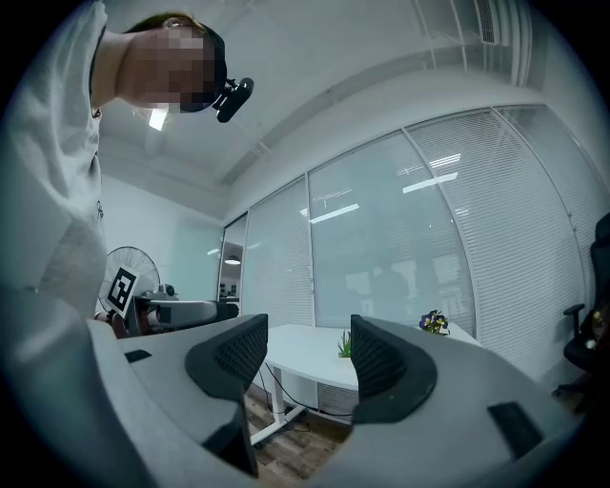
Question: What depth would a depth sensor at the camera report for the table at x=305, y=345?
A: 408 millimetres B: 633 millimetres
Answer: B

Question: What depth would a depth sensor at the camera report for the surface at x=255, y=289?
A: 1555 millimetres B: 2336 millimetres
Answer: A

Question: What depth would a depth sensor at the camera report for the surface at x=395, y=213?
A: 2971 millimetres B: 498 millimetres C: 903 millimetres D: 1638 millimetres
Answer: C

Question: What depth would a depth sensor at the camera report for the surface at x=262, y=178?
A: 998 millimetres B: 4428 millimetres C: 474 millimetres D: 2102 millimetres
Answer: D

